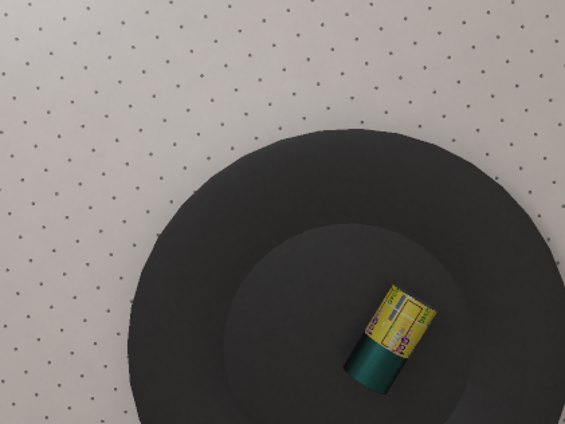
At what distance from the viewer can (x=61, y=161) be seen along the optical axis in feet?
1.441

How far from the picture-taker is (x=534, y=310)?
0.432 m

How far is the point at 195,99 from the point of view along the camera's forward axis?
436 millimetres

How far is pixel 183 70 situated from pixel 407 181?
0.421ft

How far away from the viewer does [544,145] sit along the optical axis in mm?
438

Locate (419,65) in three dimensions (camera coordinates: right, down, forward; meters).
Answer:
(0.070, -0.076, 0.434)

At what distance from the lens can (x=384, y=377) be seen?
418mm

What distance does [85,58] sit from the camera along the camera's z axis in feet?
1.426

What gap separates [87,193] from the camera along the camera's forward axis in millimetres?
440

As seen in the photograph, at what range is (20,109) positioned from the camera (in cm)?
43.7

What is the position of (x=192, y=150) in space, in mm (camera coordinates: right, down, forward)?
(-47, -32, 438)
